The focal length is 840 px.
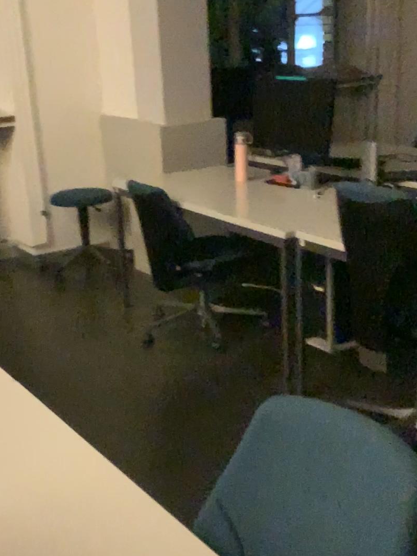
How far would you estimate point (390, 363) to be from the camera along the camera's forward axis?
2.97 m

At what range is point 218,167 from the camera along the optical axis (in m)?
4.78

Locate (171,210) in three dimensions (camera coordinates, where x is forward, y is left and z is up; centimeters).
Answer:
(424, 19, 34)

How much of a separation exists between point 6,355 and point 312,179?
1805mm

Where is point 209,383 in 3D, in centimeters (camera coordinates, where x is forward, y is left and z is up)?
(370, -1, -47)

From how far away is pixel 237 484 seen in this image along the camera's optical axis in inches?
53.7

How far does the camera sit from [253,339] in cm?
422

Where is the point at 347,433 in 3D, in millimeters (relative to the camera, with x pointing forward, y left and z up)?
(1237, -205, -231)

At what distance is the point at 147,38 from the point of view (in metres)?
4.94

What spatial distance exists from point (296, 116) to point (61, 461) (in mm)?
2969

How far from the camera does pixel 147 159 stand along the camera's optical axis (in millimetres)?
4986

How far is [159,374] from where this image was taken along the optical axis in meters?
3.80

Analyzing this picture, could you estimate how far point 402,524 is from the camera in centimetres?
108

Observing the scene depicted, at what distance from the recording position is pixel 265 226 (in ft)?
11.3
